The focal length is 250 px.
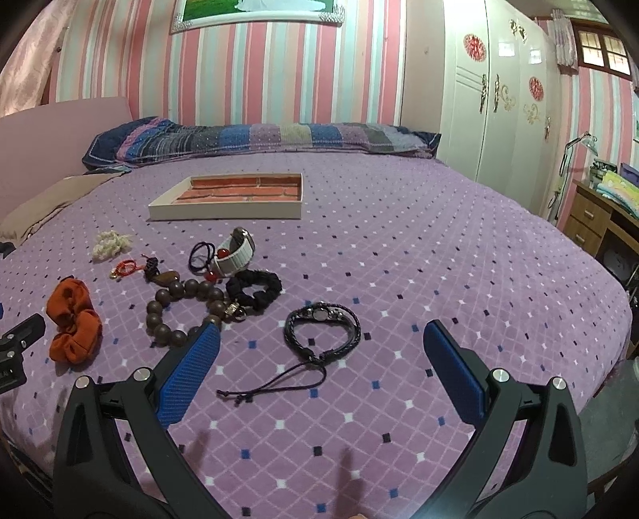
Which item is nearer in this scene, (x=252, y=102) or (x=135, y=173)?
(x=135, y=173)

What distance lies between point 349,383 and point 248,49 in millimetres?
2041

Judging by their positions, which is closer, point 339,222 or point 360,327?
point 360,327

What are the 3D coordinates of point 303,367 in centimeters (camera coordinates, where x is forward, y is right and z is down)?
(19.2, -1.3, 9.5)

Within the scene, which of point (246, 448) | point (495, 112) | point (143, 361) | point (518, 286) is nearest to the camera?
point (246, 448)

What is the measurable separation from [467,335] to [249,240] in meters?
0.29

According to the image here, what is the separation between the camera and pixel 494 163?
139.4 cm

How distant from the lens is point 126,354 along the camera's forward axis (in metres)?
0.17

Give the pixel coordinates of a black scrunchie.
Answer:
(254, 290)

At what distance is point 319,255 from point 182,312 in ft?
0.63

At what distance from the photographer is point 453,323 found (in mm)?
232

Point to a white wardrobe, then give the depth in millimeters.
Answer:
(491, 92), 1102 millimeters

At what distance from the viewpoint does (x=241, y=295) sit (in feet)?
0.77

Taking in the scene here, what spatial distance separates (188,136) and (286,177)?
887 mm

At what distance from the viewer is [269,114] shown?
161.5 centimetres

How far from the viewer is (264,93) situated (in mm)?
1521

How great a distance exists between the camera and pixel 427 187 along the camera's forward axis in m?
0.72

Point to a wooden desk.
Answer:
(599, 216)

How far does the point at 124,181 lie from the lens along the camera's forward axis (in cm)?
75.4

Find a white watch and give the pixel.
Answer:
(236, 252)

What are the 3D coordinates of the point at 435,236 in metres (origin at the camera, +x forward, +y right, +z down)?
(0.420, 0.215, -0.033)

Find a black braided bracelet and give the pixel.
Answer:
[324, 327]
